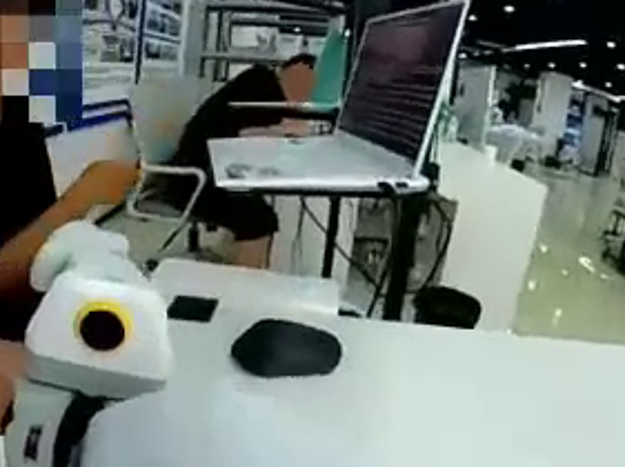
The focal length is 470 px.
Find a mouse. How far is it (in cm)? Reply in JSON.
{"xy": [288, 348], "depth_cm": 43.6}
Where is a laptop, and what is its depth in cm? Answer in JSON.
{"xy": [381, 94], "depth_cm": 67.3}
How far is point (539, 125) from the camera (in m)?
4.790
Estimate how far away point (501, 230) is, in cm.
184.7
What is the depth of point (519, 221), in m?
1.814
